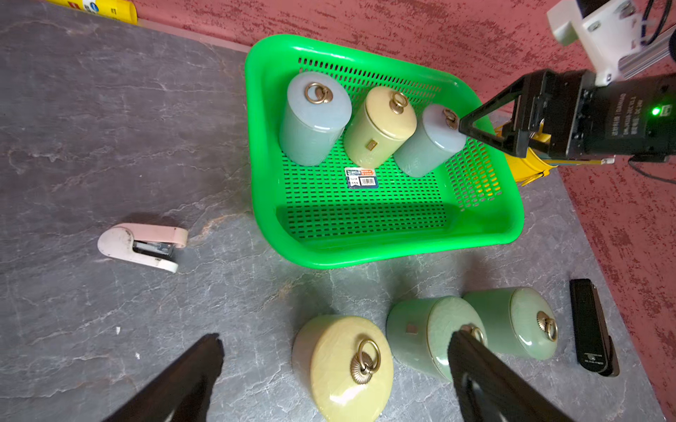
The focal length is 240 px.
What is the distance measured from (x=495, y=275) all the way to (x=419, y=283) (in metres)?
0.168

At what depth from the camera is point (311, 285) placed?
11.75 inches

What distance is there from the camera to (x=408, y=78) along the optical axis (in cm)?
36.5

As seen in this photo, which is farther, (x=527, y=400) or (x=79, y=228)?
(x=79, y=228)

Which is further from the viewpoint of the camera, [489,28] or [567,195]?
[567,195]

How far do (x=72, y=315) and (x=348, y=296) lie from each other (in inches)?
10.76

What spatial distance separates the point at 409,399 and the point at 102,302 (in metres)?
0.350

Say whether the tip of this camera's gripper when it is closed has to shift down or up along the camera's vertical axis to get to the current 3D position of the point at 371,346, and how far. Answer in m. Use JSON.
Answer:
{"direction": "down", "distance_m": 0.062}

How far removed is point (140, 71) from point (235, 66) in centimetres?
12.0

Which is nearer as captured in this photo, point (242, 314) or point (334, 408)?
point (334, 408)

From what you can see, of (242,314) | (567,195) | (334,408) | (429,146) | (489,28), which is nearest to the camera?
(334,408)

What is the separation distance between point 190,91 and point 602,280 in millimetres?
873

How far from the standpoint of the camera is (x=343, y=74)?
334 millimetres

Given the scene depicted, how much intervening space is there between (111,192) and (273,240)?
0.651 ft

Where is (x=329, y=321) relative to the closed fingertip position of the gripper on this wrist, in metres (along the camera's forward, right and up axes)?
(0.128, -0.005, -0.048)

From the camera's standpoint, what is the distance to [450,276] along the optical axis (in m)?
0.382

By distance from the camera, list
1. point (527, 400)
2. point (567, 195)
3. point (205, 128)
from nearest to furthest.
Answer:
point (527, 400) → point (205, 128) → point (567, 195)

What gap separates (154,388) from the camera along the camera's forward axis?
0.066 metres

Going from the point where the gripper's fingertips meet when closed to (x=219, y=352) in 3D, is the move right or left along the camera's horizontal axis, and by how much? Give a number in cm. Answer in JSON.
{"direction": "left", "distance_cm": 4.6}

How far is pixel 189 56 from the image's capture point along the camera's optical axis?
0.342 m

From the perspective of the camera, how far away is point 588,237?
610 mm

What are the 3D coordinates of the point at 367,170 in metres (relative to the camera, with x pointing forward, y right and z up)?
(0.386, 0.052, 0.060)

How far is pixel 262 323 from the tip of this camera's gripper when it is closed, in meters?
0.201

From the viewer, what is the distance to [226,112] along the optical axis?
0.334m

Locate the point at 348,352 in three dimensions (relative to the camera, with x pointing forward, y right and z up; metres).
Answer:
(0.198, 0.011, -0.112)

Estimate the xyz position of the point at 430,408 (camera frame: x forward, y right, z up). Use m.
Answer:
(0.302, 0.122, -0.238)

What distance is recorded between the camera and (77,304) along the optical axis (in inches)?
8.54
